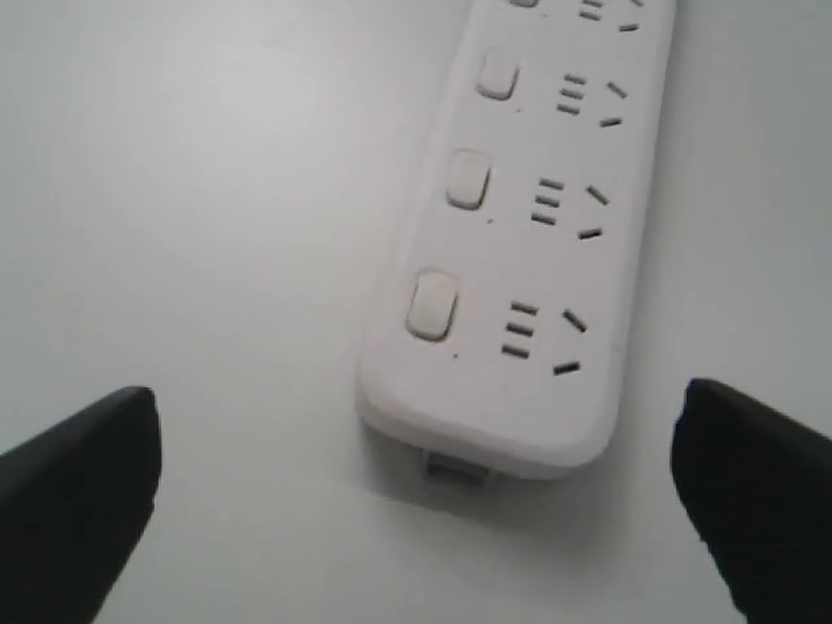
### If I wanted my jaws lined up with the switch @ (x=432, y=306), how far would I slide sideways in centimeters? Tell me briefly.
Probably 0.3 cm to the right.

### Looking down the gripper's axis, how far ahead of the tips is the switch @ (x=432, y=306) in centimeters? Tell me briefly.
5.4 cm in the pointing direction.

